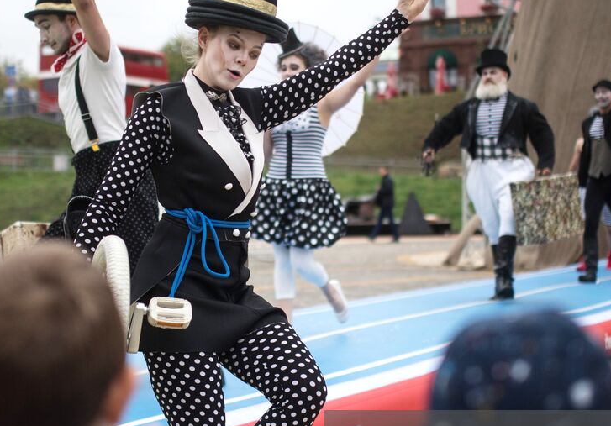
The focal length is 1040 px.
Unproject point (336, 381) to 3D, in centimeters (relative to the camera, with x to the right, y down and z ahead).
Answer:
(17, 89, 552)

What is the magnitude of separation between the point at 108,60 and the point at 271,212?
123 inches

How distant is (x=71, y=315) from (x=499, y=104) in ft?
27.4

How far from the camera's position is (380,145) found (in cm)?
5483

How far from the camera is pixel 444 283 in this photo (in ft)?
46.2

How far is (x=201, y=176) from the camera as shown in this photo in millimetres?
3393

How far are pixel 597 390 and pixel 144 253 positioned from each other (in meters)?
2.13

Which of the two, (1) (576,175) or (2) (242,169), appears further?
(1) (576,175)

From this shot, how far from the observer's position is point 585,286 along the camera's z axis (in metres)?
10.2

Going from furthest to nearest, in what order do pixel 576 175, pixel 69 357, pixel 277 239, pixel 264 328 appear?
1. pixel 576 175
2. pixel 277 239
3. pixel 264 328
4. pixel 69 357

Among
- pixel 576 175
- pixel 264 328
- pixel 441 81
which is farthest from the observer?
pixel 441 81

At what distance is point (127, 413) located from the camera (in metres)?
4.81

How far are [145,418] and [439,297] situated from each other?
497cm

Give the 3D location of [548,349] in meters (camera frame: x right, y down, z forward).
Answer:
(0.36, 0.20, 1.53)

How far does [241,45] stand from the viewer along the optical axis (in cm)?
354

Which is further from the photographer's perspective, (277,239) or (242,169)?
(277,239)

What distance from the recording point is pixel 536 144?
30.5 ft

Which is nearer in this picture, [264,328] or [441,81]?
[264,328]

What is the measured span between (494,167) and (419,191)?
3238 centimetres

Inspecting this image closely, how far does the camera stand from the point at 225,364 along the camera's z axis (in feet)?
11.4

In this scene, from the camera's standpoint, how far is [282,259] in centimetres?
764

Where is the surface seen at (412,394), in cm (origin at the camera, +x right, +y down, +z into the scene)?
(56, 95, 546)

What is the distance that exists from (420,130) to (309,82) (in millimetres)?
51764
